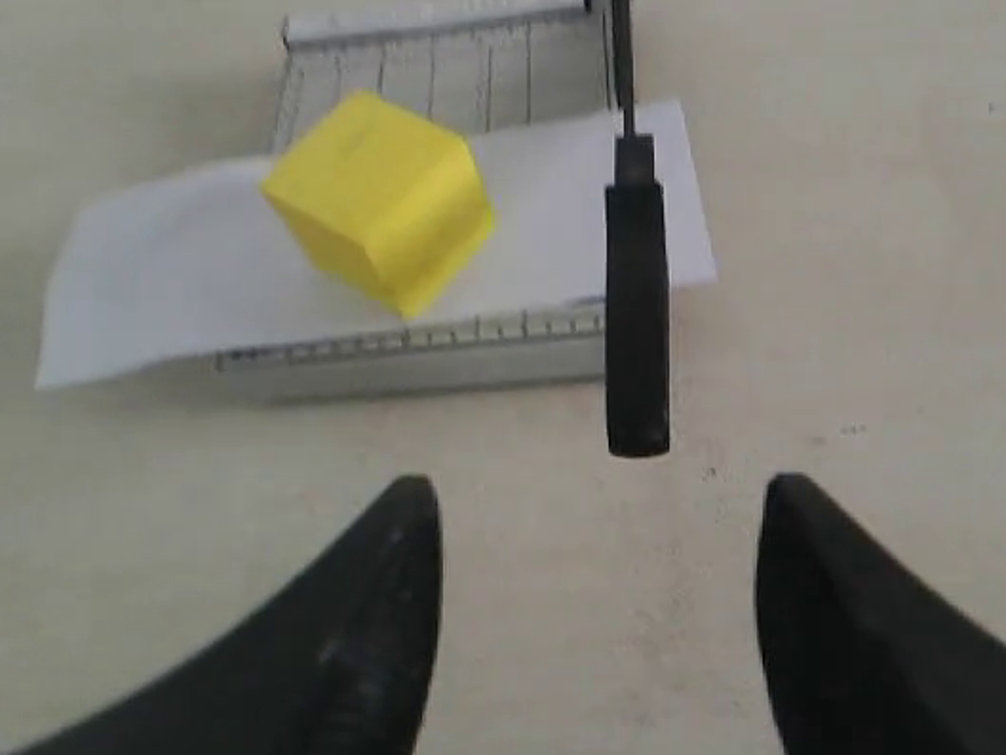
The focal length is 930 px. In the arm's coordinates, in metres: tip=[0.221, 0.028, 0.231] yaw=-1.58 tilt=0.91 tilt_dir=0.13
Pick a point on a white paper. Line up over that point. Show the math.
White paper: at (179, 265)
Where the gripper would land: (704, 744)
Gap right in the picture ~ -0.226 m
Gap up in the picture ~ 0.192 m
Picture right, in the arm's axes = (cos(yaw), sin(yaw)) = (cos(-1.58), sin(-1.58)) = (-0.009, -1.000)
Picture up, in the arm's axes = (-sin(yaw), cos(yaw)) = (1.000, -0.009)
Move = gap right * picture right + gap up * picture up = -0.226 * (-0.009, -1.000) + 0.192 * (1.000, -0.009) = (0.194, 0.224) m
Goal = tip + move = (0.221, 0.028) + (0.194, 0.224) = (0.415, 0.252) m
Distance to move = sqrt(0.194**2 + 0.224**2) = 0.296 m
Lined up to begin with (within 0.02 m)? 0.296 >= 0.02, so no
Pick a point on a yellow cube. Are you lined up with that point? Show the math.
Yellow cube: at (377, 193)
Where the gripper would land: (704, 744)
Gap right in the picture ~ -0.112 m
Gap up in the picture ~ 0.180 m
Picture right, in the arm's axes = (cos(yaw), sin(yaw)) = (cos(-1.58), sin(-1.58)) = (-0.009, -1.000)
Picture up, in the arm's axes = (-sin(yaw), cos(yaw)) = (1.000, -0.009)
Move = gap right * picture right + gap up * picture up = -0.112 * (-0.009, -1.000) + 0.180 * (1.000, -0.009) = (0.181, 0.110) m
Goal = tip + move = (0.221, 0.028) + (0.181, 0.110) = (0.402, 0.138) m
Distance to move = sqrt(0.181**2 + 0.110**2) = 0.212 m
Lined up (within 0.02 m)? 0.212 >= 0.02, so no
